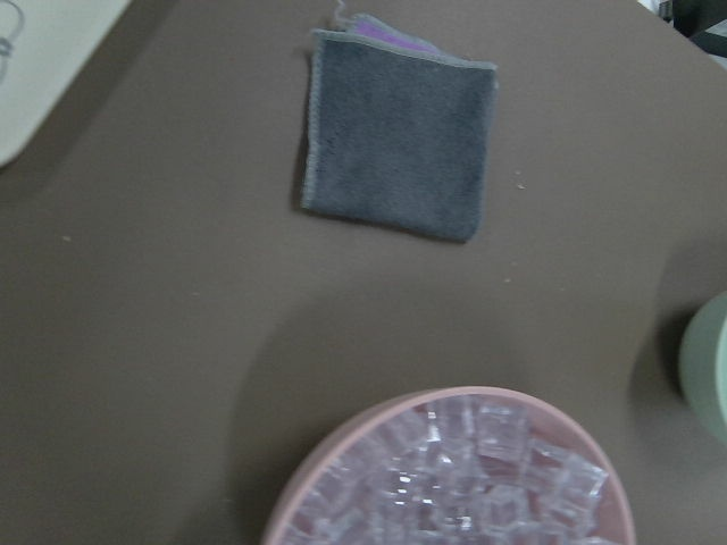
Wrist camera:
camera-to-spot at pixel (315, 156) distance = 320 mm.
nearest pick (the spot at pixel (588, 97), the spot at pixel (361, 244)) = The spot at pixel (361, 244).
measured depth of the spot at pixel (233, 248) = 315 mm.
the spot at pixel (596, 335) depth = 395 mm.
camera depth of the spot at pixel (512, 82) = 383 mm.
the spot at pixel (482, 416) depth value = 272 mm.
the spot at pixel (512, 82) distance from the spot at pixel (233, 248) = 234 mm.
